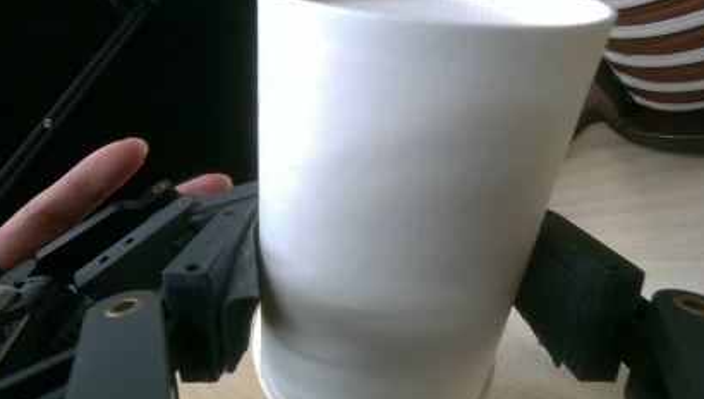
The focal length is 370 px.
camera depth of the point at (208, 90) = 1.305 meters
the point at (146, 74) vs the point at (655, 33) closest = The point at (655, 33)
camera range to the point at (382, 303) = 0.066 meters
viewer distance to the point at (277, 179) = 0.065 meters
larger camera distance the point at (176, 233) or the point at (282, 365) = The point at (176, 233)
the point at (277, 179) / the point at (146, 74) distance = 1.386 meters
